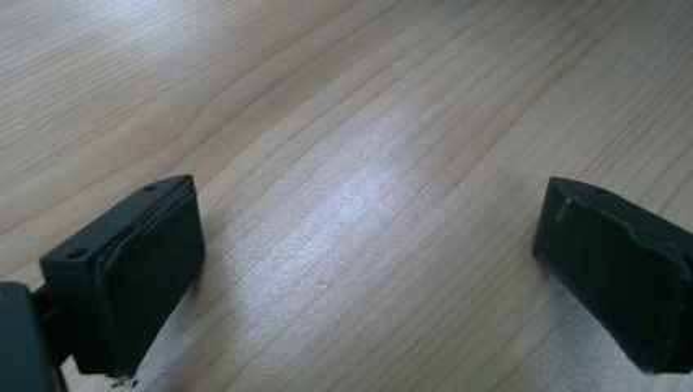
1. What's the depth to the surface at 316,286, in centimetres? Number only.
9.4
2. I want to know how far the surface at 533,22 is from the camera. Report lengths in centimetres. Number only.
13.4
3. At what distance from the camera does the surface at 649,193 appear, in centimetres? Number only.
10.7
